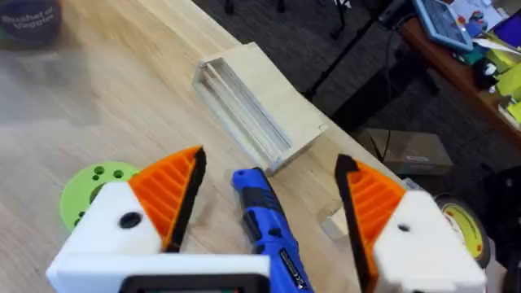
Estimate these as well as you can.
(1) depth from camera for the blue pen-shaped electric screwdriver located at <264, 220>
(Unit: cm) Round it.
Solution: 35
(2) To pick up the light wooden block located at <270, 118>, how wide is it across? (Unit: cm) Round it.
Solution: 12
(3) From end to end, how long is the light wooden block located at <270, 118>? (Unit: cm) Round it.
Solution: 18
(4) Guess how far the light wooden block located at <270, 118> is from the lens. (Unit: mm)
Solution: 414
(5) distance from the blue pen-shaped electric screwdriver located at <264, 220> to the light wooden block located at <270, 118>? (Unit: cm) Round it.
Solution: 14
